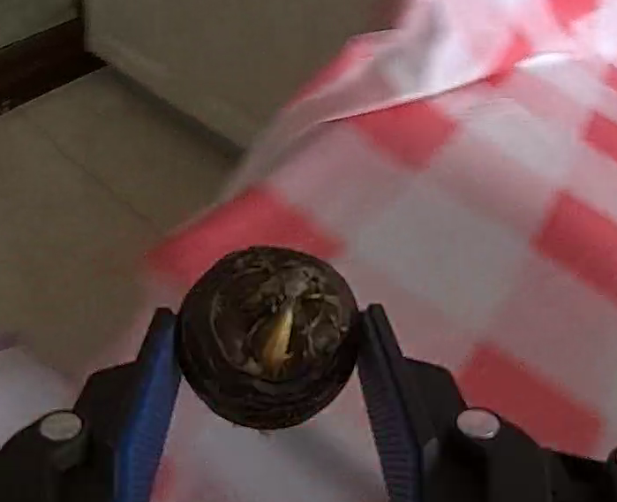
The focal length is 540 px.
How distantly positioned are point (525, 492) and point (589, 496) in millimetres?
15

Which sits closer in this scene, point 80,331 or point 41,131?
point 80,331

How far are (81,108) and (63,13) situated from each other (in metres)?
0.306

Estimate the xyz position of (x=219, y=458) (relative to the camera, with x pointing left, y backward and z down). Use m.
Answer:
(0.027, -0.163, 0.066)

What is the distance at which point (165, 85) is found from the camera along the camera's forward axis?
1175 mm

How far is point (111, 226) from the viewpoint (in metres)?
1.069

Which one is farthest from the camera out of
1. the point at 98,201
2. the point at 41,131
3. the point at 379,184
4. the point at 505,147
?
the point at 41,131

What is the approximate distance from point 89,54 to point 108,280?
76.9 centimetres

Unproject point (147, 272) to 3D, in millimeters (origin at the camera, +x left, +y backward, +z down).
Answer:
(52, -173, 8)

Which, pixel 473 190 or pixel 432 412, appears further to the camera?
pixel 473 190

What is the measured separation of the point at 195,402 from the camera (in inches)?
6.43

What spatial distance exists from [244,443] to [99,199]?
41.57 inches

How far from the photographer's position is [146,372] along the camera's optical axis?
96 millimetres

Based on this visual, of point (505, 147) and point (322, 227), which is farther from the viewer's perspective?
point (505, 147)

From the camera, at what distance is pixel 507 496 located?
6.7 cm

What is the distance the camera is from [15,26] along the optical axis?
120.7cm

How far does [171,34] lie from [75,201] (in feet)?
1.359

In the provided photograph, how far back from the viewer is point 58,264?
983 millimetres

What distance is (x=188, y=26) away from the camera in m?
1.022

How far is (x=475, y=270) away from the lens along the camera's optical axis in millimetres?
198

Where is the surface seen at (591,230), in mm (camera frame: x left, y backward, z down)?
(-132, -229, -7)

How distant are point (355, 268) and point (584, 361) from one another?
92mm

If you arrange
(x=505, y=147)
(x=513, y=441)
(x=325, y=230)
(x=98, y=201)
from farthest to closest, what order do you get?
(x=98, y=201) > (x=505, y=147) > (x=325, y=230) > (x=513, y=441)
